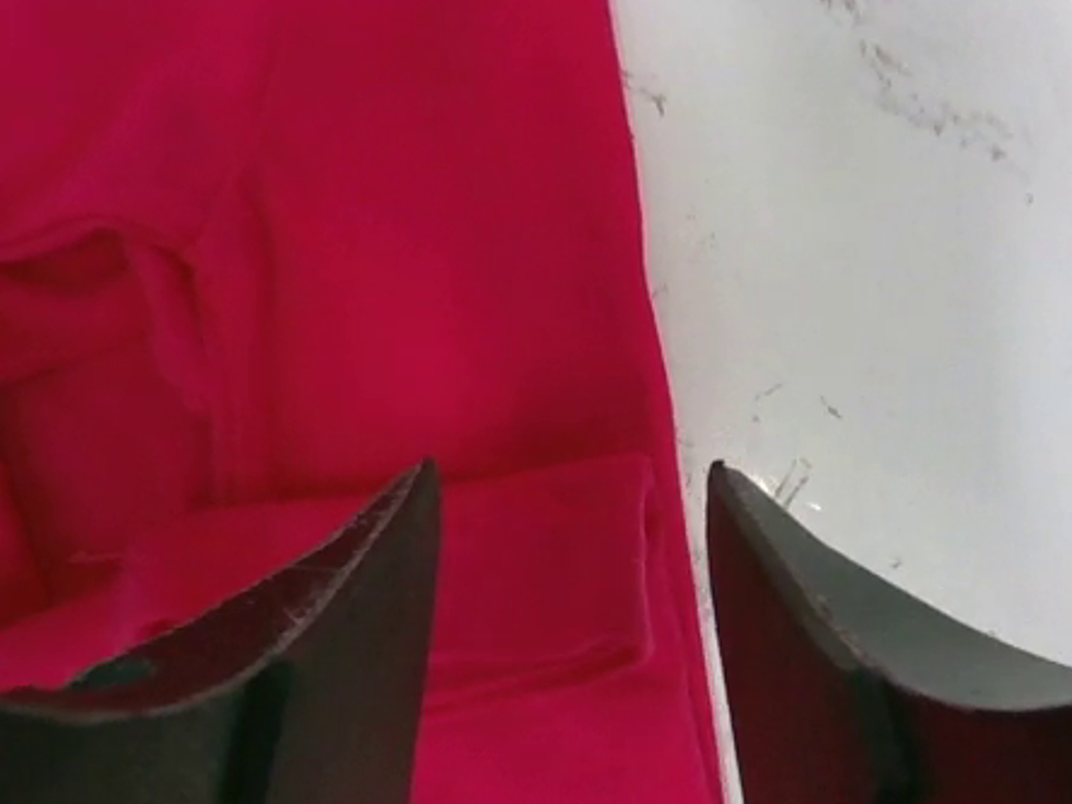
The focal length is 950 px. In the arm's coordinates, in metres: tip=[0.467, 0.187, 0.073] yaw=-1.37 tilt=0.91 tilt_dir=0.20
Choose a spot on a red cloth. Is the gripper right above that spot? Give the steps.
Red cloth: pixel (228, 187)
Going straight down, the gripper lands at: (574, 470)
Gap right in the image ≈ -0.073 m
Gap up in the image ≈ 0.060 m
Image right, in the arm's axes = (cos(yaw), sin(yaw)) = (cos(-1.37), sin(-1.37)) = (0.199, -0.980)
Image up, in the arm's axes = (-sin(yaw), cos(yaw)) = (0.980, 0.199)
Move = gap right × image right + gap up × image up = -0.073 × (0.199, -0.980) + 0.060 × (0.980, 0.199) = (0.044, 0.083) m
Goal = tip + move = (0.467, 0.187) + (0.044, 0.083) = (0.511, 0.270) m
Distance to move = √(0.044² + 0.083²) = 0.094 m
Lined up (within 0.02 m)? 0.094 ≥ 0.02, so no
